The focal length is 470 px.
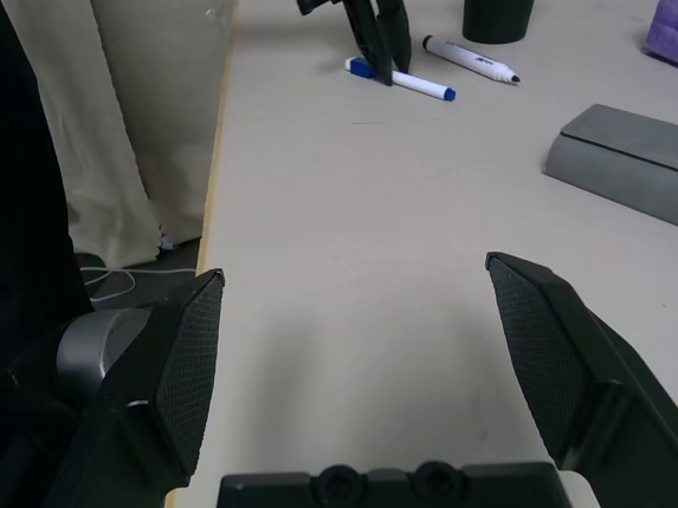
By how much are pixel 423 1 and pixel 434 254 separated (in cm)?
47.1

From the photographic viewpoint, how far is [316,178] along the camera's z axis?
0.989 ft

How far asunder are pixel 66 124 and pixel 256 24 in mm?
780

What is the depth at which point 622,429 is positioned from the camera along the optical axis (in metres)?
0.08

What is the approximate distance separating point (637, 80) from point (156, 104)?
1.00 m

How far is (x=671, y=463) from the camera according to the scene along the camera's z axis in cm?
6.8

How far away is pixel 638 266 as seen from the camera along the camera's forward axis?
0.741 feet

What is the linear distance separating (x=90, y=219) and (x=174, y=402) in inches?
53.02

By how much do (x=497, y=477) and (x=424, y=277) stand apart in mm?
169

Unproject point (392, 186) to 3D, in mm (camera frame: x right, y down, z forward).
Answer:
(33, -42, 290)

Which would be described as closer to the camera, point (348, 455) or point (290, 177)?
point (348, 455)

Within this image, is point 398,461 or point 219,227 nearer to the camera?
point 398,461

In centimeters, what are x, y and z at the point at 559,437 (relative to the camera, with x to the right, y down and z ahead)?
(4.2, 3.5, 8.9)

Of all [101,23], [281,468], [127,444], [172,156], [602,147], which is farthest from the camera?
[172,156]

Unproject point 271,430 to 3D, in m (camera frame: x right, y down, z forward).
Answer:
(-0.025, 0.065, 0.169)

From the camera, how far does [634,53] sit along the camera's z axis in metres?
0.42

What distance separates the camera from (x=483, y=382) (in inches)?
7.16

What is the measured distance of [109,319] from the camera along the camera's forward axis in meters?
0.49

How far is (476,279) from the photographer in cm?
22.5

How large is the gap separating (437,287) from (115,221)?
48.95 inches

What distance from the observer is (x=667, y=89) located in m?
0.37

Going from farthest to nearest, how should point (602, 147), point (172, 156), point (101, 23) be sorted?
point (172, 156) > point (101, 23) > point (602, 147)

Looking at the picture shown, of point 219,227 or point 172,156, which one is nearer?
point 219,227
